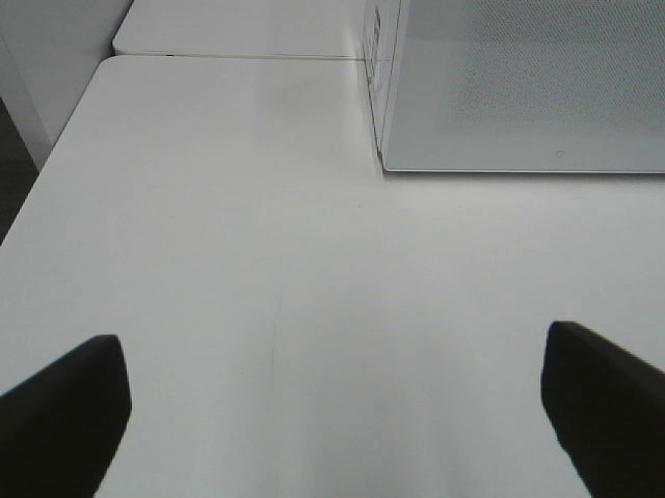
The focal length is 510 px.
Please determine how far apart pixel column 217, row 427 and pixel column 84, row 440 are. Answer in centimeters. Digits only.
27.9

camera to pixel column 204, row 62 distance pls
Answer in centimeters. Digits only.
69.4

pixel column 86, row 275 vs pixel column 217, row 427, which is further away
pixel column 86, row 275

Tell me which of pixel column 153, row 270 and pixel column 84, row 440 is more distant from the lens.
pixel column 153, row 270

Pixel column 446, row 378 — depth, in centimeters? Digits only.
39.2

